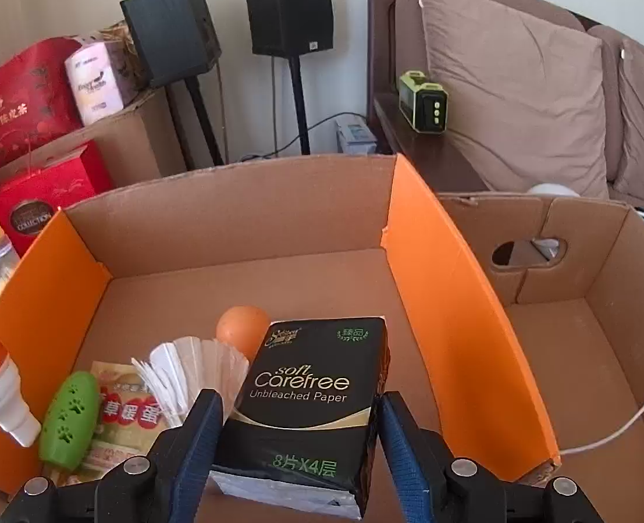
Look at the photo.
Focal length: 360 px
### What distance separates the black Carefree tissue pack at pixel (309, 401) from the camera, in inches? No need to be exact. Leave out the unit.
4

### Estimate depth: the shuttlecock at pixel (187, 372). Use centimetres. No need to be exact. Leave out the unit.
17

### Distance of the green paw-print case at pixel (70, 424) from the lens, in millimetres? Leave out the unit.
166

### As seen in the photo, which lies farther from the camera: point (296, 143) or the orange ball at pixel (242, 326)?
point (296, 143)

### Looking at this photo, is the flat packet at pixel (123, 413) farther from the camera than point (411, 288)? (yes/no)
no

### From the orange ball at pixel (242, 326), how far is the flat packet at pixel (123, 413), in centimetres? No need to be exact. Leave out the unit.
11

